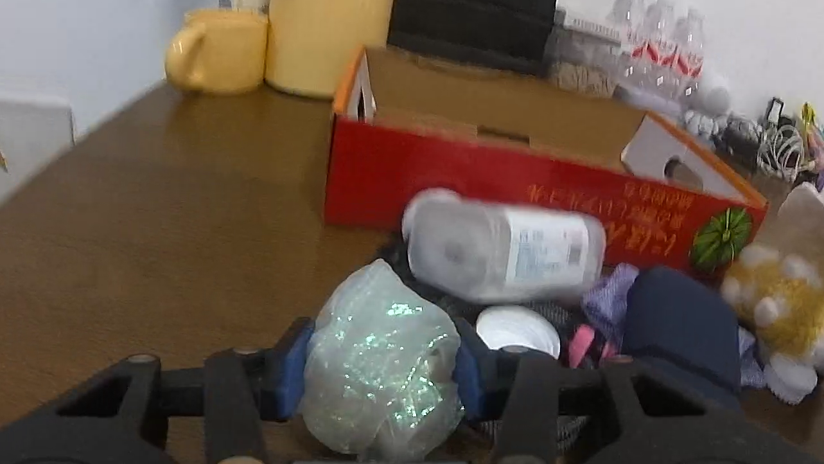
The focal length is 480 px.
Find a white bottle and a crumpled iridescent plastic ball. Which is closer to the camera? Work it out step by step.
White bottle: pixel (508, 248), depth ≈ 19.4 cm
Crumpled iridescent plastic ball: pixel (383, 360), depth ≈ 13.0 cm
Depths: 13.0 < 19.4
Answer: crumpled iridescent plastic ball
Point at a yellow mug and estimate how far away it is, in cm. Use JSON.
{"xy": [219, 51], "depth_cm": 45.8}
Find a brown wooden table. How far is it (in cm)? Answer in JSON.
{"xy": [129, 244], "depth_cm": 24.3}
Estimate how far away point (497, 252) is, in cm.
19.5
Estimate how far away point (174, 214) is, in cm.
27.6
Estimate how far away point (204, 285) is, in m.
0.228
